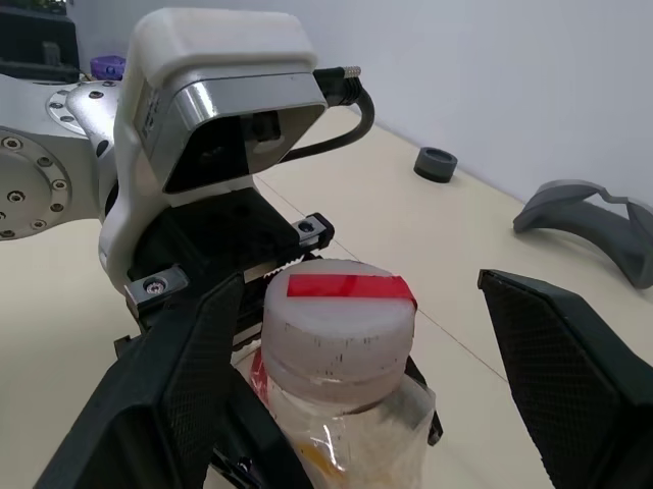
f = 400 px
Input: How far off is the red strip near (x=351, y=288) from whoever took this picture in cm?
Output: ~10.8 cm
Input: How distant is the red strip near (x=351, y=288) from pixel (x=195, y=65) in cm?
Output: ~6.6 cm
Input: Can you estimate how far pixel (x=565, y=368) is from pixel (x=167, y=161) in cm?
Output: ~10.0 cm
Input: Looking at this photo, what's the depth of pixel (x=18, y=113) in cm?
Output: ~15.6 cm
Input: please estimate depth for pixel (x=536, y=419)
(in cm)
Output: ~7.8 cm
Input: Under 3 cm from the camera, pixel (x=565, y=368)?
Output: nope
